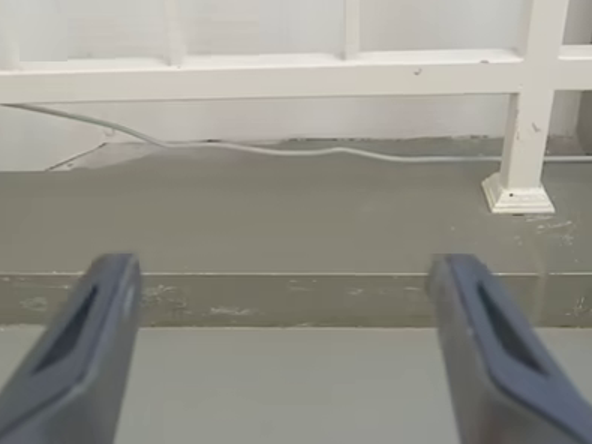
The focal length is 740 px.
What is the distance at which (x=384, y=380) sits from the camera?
2.553ft

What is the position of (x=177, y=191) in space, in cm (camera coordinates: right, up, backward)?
(-15.8, 4.1, -98.2)

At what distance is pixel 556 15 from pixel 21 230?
67.0 cm

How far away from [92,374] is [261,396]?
0.695 m

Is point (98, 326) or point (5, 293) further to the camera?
point (5, 293)

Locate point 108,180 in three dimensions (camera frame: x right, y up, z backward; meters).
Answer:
(-0.259, 0.057, -1.011)

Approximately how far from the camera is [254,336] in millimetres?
841

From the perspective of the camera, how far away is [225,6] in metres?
1.044

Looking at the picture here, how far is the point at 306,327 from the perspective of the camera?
2.790 feet

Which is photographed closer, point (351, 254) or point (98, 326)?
point (98, 326)

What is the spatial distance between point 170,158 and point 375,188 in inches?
11.85

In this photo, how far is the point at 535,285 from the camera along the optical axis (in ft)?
2.652

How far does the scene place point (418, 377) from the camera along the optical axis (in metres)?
0.780

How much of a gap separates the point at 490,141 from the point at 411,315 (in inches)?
14.06

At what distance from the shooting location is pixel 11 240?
0.895m

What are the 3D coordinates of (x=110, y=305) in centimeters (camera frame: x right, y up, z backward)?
(-2.5, -1.1, -10.0)

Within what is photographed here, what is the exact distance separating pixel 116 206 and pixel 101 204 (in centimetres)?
2.0

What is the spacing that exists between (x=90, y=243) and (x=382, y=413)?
0.396 m

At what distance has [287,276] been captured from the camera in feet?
2.688

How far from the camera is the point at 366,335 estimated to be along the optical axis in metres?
0.835
